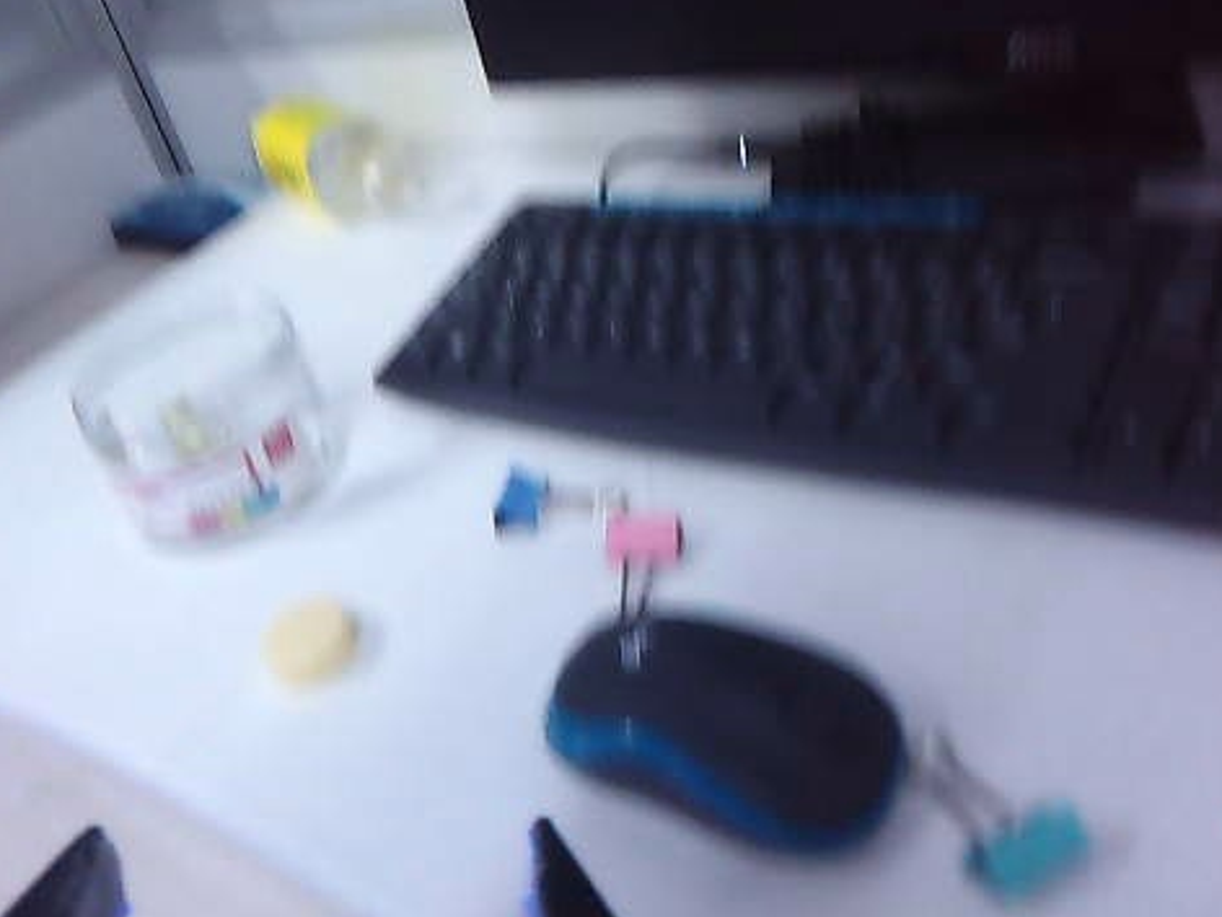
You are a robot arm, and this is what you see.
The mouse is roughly 5.4 centimetres across.
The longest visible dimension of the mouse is 8.9 centimetres.
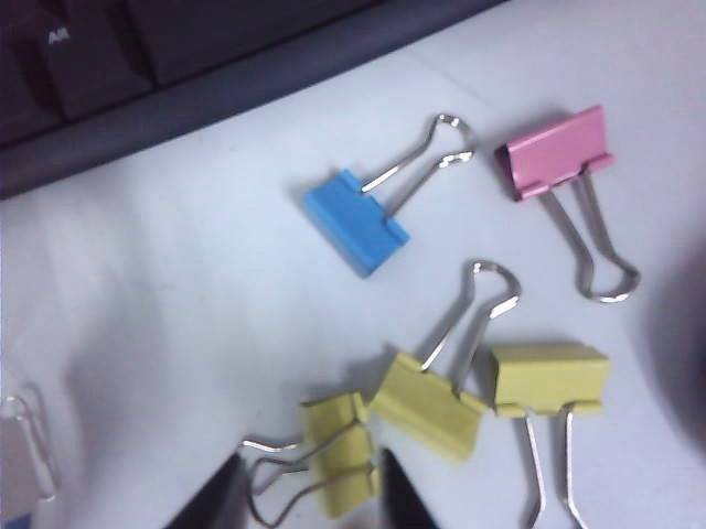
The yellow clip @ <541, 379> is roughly 1.6 centimetres across.
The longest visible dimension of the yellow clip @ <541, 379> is 2.5 centimetres.
